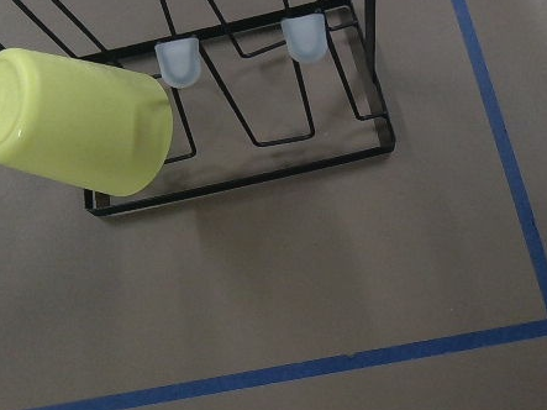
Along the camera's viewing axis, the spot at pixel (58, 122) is 27.7 cm out.
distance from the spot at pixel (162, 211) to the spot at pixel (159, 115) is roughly 11.7 cm
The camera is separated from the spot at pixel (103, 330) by 40.5 cm.
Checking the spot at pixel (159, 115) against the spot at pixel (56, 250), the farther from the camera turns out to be the spot at pixel (56, 250).
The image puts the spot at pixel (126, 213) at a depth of 42.6 cm.
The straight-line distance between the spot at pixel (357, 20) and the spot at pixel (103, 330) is 29.5 cm.
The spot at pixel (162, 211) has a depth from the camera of 42.3 cm.
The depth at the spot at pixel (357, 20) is 43.6 cm.
